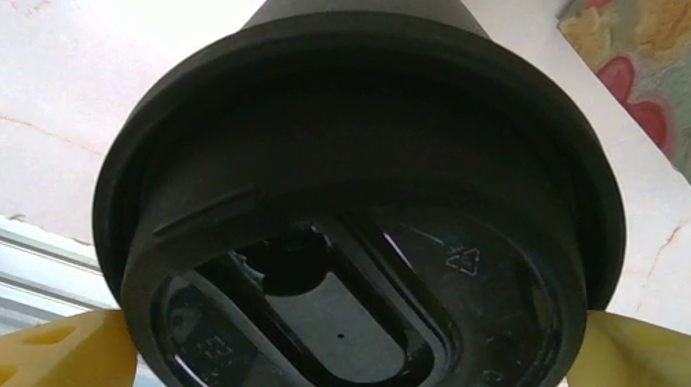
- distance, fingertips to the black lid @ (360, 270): 1.0 inches
